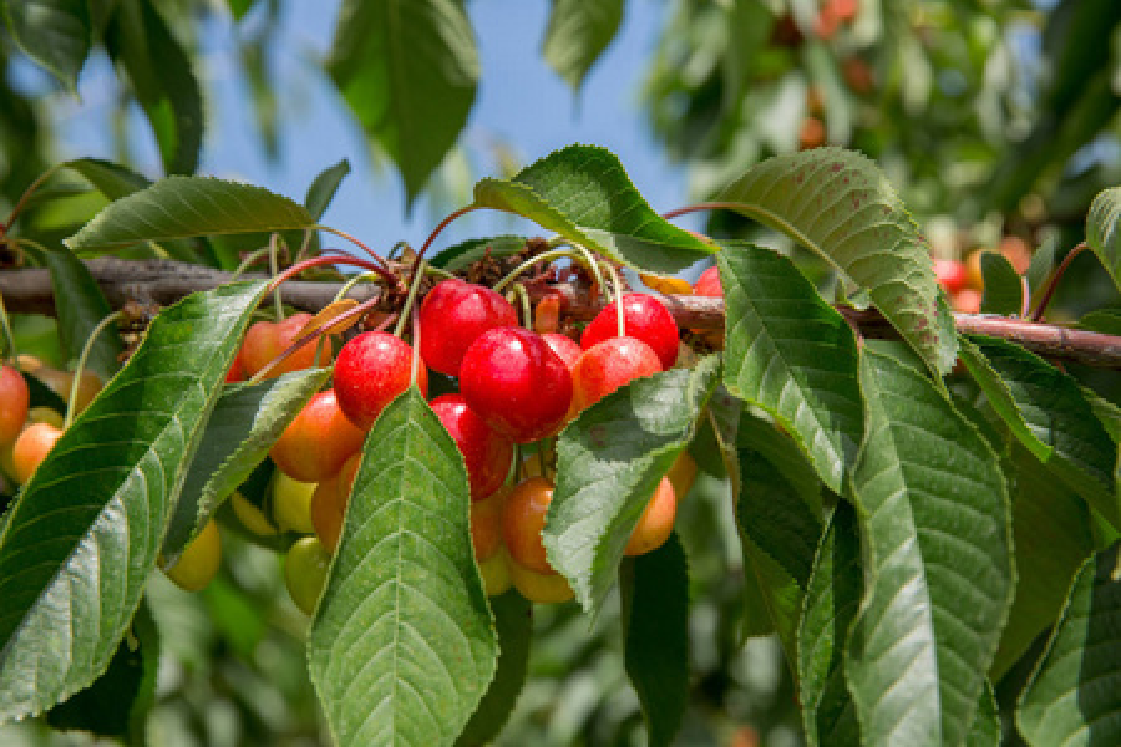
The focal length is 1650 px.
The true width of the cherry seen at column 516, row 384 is 2cm.
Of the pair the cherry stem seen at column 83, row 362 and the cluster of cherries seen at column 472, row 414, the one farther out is the cherry stem.
